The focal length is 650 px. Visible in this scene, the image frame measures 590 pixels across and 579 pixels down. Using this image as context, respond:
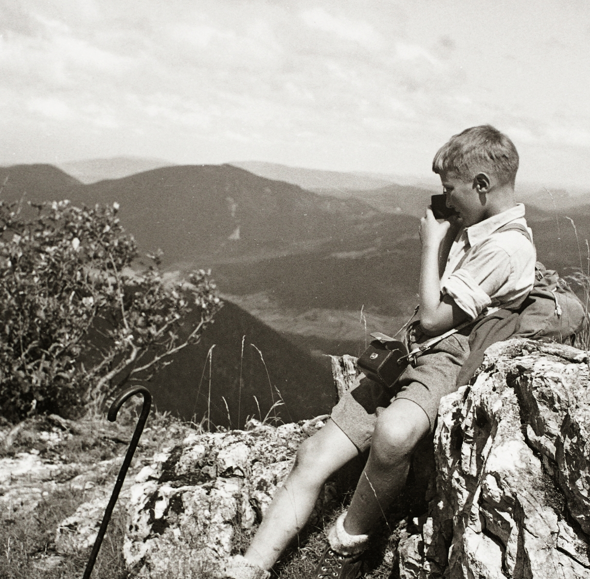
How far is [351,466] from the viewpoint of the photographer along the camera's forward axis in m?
3.21

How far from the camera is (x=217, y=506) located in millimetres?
3346

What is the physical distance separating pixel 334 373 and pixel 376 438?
1.21 m

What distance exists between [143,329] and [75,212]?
150 cm

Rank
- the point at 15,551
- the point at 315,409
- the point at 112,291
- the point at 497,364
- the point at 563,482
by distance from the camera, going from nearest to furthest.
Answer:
the point at 563,482
the point at 497,364
the point at 15,551
the point at 315,409
the point at 112,291

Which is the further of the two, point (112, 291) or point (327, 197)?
point (327, 197)

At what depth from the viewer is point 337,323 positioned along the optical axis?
7.27 meters

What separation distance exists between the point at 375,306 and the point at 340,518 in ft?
14.1

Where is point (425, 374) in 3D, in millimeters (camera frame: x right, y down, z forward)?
(576, 377, 2830)

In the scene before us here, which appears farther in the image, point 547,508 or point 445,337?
point 445,337

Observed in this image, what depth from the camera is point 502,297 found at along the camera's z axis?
9.55 feet

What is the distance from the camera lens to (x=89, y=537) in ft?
12.2

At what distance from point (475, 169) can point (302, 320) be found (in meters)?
5.22

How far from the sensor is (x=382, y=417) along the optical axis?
2.70m

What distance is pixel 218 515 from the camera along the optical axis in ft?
10.9

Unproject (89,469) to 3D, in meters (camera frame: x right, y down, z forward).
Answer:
(-1.54, 1.35, 4.82)

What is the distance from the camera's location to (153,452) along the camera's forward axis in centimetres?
482

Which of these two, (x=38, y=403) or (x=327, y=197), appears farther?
(x=327, y=197)

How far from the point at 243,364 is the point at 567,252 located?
12.5ft

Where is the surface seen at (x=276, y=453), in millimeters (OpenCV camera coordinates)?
(-106, 945, 3688)

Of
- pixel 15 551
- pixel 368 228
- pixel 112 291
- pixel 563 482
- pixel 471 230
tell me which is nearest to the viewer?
pixel 563 482

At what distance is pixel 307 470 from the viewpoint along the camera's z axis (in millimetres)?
2898

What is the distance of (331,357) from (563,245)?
246cm
